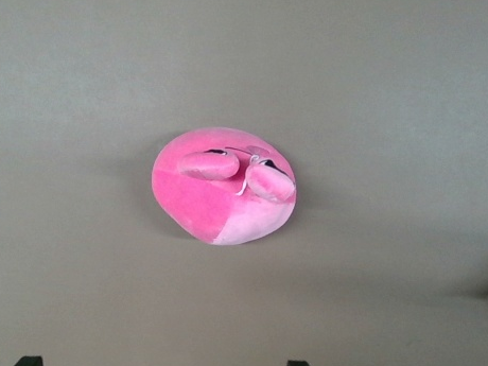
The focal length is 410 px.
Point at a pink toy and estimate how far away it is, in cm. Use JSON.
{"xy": [224, 184], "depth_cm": 45.0}
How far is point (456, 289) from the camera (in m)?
0.61
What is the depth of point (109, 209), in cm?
61.9
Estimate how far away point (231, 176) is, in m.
0.45
